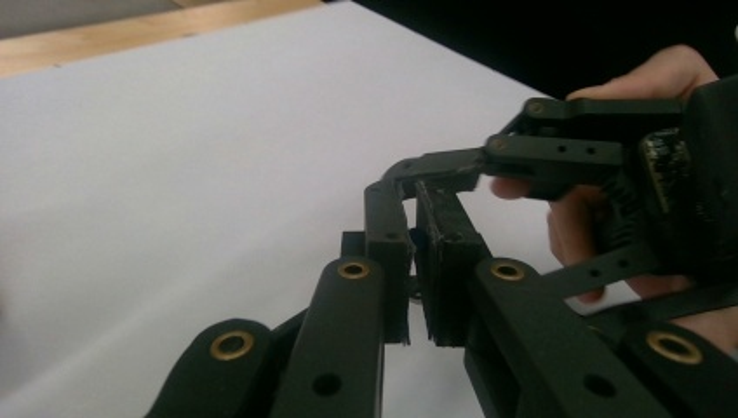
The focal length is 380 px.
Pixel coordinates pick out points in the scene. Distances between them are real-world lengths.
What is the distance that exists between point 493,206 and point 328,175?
0.138 metres

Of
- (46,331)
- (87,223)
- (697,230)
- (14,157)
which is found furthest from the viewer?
(14,157)

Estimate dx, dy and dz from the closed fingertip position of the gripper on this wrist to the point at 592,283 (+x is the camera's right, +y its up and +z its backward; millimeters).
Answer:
(66, -23, -17)

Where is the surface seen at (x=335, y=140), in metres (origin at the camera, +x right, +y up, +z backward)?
(-0.029, 0.060, -0.327)

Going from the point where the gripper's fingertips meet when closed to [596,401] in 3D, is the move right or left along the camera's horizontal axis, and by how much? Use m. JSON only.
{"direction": "right", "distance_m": 0.018}

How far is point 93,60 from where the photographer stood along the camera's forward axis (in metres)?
0.330

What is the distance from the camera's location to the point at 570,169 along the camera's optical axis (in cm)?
14.5

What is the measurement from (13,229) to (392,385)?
0.731 feet

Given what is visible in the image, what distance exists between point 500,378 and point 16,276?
236 millimetres

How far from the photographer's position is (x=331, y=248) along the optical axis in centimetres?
24.6

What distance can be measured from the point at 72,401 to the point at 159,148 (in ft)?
0.562

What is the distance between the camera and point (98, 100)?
0.295 meters

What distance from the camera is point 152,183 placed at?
0.250 metres

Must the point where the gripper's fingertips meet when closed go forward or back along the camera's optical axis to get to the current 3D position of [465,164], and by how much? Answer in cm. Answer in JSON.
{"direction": "forward", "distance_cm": 3.6}

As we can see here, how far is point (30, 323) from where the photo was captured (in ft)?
0.578

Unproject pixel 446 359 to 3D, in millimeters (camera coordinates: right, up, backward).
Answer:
(43, -84, -211)

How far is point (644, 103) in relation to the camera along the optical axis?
0.144 meters

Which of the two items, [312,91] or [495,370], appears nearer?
[495,370]

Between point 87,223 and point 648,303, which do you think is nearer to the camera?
point 648,303

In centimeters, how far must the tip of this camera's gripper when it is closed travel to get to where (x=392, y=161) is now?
21.7

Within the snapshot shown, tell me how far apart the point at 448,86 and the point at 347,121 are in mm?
160

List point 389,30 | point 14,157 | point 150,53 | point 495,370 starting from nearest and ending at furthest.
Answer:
point 495,370 < point 14,157 < point 150,53 < point 389,30

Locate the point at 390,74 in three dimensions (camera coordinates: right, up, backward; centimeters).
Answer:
(2.5, 15.6, -43.5)

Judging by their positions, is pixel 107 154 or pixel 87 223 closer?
pixel 87 223

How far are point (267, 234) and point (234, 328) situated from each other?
0.186 meters

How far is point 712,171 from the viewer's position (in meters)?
0.117

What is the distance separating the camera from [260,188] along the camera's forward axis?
10.56 inches
